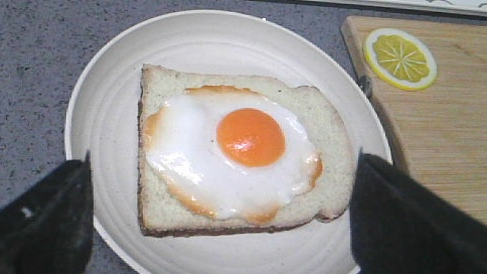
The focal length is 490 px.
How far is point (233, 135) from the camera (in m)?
0.293
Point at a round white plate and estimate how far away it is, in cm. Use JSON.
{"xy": [114, 116], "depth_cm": 30.8}
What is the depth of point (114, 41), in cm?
31.3
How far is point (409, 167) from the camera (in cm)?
32.7
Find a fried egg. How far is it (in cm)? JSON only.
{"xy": [234, 146], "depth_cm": 28.9}
